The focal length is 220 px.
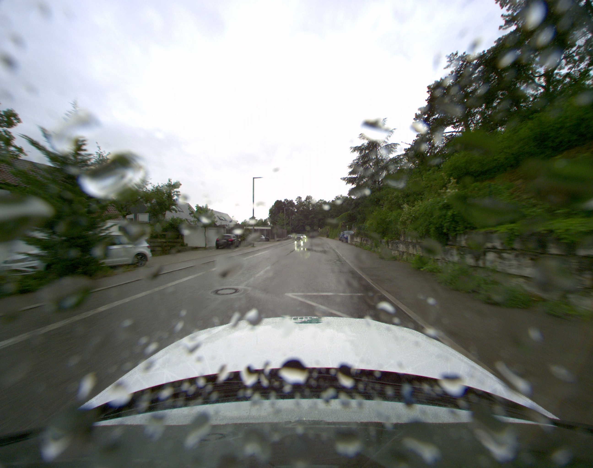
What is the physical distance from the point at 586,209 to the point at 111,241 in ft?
41.4

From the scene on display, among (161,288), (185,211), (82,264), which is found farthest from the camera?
(185,211)

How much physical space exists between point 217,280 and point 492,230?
7.97 metres

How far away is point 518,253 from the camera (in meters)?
4.74

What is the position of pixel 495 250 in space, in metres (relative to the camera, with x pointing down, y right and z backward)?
(0.43, 4.70, -5.34)

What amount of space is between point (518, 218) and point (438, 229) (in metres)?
2.08

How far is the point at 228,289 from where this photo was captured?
6357 millimetres

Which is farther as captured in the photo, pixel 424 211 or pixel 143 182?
pixel 143 182

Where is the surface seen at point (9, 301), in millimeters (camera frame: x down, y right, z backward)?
(1522, -6506, -4963)

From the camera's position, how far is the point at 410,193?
18109mm

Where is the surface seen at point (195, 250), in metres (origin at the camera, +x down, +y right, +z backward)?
(1.65, -10.01, -21.09)

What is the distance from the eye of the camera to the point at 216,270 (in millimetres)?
9527

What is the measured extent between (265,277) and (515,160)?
11.2m

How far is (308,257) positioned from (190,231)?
15.4 metres

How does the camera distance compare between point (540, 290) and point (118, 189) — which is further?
point (118, 189)

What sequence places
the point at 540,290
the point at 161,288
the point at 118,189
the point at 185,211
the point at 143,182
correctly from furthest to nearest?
the point at 185,211
the point at 143,182
the point at 118,189
the point at 161,288
the point at 540,290

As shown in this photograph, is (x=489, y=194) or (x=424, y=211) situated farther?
(x=424, y=211)

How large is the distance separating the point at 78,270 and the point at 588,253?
39.5ft

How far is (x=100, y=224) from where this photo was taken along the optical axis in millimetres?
7414

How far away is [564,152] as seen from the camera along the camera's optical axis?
25.6 ft

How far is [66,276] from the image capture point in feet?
22.0

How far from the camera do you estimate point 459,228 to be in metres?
6.78

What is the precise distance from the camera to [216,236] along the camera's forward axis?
2488 centimetres
